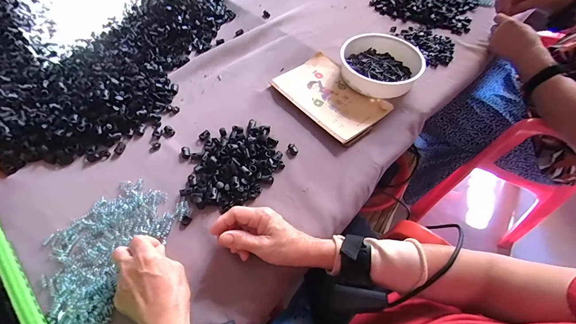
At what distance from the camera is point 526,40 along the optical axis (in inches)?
22.56

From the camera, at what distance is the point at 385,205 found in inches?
25.61

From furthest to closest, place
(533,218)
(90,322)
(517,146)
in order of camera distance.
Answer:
(533,218), (517,146), (90,322)

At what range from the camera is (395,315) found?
34.6 cm

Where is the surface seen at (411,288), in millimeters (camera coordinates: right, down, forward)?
(150, 153, 333)

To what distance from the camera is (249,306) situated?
1.141 feet

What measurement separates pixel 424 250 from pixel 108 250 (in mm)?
410

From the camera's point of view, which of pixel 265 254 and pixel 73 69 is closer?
pixel 265 254

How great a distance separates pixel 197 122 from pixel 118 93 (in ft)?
0.461

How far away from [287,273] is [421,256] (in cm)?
17.0

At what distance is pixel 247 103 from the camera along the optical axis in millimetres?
550

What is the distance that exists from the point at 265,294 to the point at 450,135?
2.197 feet

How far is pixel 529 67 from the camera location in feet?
1.933

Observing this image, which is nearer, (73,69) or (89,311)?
(89,311)

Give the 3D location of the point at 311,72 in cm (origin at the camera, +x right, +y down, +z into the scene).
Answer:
(5.1, -19.4, 59.4)

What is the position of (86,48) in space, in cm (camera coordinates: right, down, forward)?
(-43.5, -24.6, 60.3)

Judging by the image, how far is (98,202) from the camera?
0.415m

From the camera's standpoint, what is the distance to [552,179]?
66.5 centimetres

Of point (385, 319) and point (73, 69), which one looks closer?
point (385, 319)

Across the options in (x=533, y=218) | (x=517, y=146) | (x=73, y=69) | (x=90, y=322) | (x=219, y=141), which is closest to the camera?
(x=90, y=322)

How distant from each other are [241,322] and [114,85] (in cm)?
44.4

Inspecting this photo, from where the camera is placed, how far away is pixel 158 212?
408 millimetres

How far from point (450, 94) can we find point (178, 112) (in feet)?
1.844
